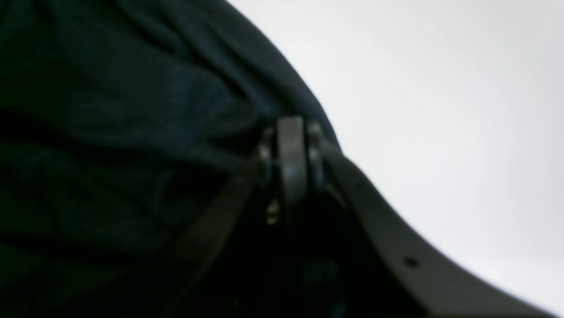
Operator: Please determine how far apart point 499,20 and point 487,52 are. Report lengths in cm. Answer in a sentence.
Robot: They're about 1.9 cm apart.
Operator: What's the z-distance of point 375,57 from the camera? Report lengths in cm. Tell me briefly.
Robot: Approximately 12.2 cm.
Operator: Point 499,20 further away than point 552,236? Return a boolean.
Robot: True
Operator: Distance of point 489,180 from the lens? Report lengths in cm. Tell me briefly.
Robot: 11.1 cm from the camera.
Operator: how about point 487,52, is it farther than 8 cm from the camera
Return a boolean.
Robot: True
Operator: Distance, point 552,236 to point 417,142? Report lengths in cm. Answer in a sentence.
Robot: I'd say 6.5 cm.
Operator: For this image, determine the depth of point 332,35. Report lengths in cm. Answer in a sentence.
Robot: Its depth is about 12.4 cm.
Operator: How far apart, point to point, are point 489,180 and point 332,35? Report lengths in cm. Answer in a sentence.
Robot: My estimate is 8.8 cm.
